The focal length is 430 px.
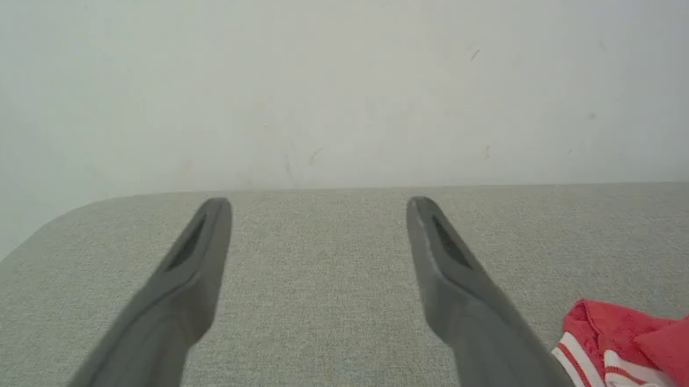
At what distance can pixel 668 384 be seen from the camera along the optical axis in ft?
0.782

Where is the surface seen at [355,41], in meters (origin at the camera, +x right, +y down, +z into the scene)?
(0.013, -0.177, 0.487)

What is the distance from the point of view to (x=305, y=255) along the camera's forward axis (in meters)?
0.367

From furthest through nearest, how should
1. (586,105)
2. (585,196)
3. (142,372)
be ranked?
(586,105)
(585,196)
(142,372)

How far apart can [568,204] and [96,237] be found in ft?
1.481

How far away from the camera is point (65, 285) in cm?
36.2

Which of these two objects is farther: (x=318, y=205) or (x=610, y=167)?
(x=610, y=167)

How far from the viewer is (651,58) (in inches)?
19.50

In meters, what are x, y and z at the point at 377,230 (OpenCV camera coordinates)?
(0.028, 0.032, 0.387)

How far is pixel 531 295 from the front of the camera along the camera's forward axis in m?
0.303

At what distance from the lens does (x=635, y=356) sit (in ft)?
0.822

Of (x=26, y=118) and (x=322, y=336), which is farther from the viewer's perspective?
(x=26, y=118)

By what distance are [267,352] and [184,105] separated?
1.184ft

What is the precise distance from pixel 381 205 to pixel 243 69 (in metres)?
0.241

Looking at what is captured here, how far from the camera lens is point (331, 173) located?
0.585 metres

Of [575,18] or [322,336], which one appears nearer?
[322,336]

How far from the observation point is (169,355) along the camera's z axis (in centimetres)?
7.2

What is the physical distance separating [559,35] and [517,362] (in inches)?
20.10

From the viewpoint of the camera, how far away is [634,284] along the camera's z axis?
0.989 ft

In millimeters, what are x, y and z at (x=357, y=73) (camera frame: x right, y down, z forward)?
(15, -145, 508)

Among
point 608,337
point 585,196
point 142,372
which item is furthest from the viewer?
point 585,196

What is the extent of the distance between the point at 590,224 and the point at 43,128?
0.643 metres

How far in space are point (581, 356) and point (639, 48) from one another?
405 mm
